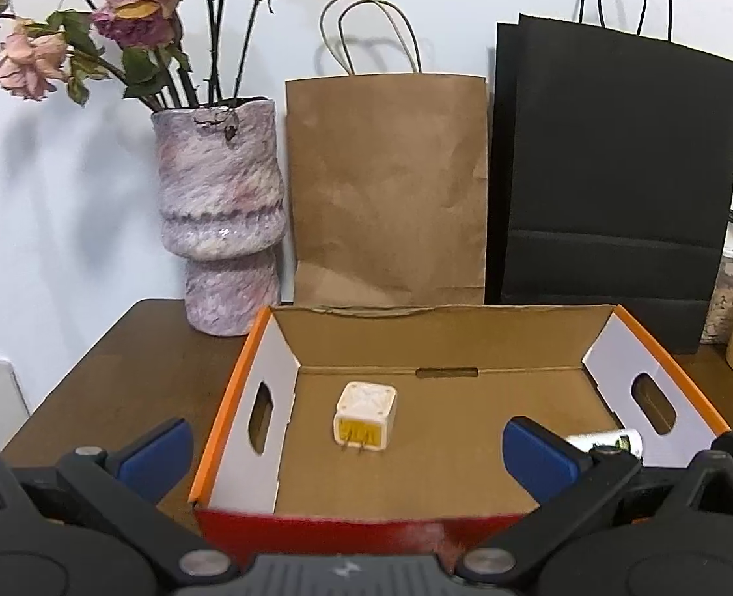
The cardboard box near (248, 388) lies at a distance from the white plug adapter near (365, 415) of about 3 inches.
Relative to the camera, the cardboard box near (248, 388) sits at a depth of 13 inches.
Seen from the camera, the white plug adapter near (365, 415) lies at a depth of 14 inches.
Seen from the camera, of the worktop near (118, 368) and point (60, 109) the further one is point (60, 109).
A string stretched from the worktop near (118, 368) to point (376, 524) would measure 14 inches.
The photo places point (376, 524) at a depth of 9 inches.
